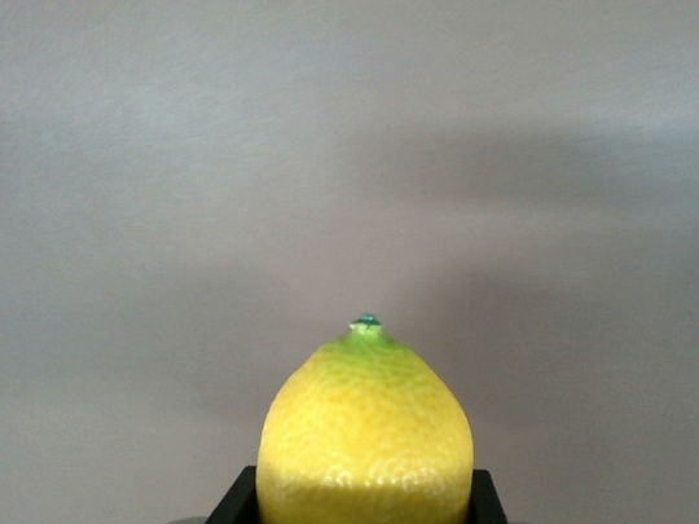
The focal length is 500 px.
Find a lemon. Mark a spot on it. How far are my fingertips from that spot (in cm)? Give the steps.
Where the fingertips would meet: at (366, 505), depth ≈ 16.4 cm
Lemon: at (365, 452), depth ≈ 12.0 cm
Ahead = object depth − fingertip depth = 12.0 − 16.4 = -4.4 cm
Right of the fingertips ≈ 0.3 cm
Down from the fingertips ≈ -3.0 cm
Total distance = √(ahead² + right² + down²) = √((-4.4)² + 0.3² + (-3.0)²) = 5.3 cm
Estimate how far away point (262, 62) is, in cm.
22.6
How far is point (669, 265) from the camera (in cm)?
26.0
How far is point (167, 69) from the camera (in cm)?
22.6
